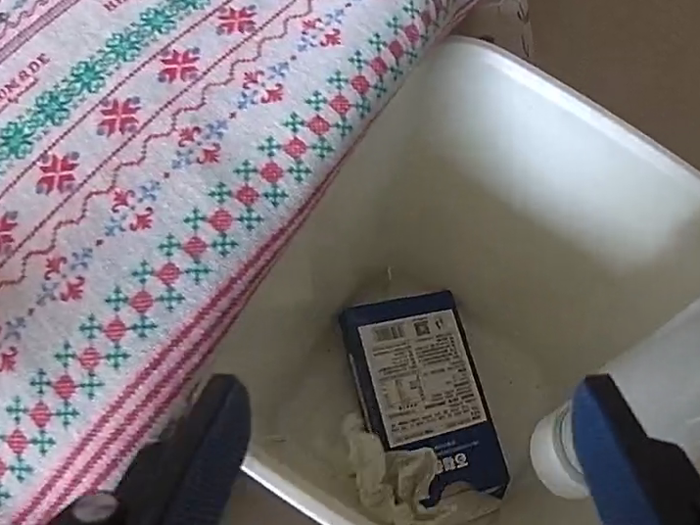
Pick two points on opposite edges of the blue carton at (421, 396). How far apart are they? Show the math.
Real span ≈ 14.8 cm
Endpoints: (391, 300), (450, 487)
Span in pixels = √((450 − 391)² + (487 − 300)²) = 196 px
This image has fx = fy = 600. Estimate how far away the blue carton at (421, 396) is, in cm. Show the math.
Distance = focal length × real span ÷ span in pixels = 600 × 14.8 ÷ 196 = 45.3 cm
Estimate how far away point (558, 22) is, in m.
0.696
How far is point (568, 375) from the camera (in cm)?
46.3
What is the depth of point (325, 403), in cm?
44.0
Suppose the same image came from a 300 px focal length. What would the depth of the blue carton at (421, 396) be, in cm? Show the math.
Distance = focal length × real span ÷ span in pixels = 300 × 14.8 ÷ 196 = 22.7 cm
